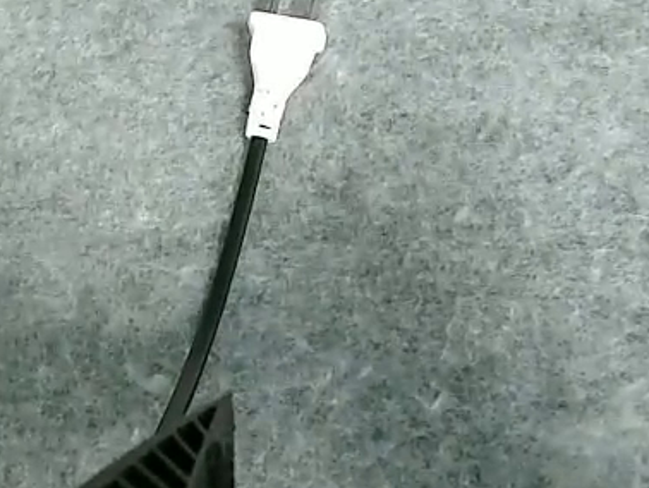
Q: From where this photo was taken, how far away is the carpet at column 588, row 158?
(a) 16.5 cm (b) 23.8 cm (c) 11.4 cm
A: (b) 23.8 cm
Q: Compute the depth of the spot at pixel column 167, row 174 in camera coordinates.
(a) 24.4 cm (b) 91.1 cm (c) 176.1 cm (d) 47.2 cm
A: (a) 24.4 cm
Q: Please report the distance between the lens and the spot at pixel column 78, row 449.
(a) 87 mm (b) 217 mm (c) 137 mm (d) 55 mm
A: (b) 217 mm
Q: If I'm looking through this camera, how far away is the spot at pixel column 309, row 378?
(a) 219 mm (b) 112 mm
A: (a) 219 mm
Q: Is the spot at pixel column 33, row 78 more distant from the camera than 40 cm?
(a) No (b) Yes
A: (a) No
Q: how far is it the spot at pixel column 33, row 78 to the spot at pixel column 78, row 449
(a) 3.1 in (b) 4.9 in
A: (b) 4.9 in
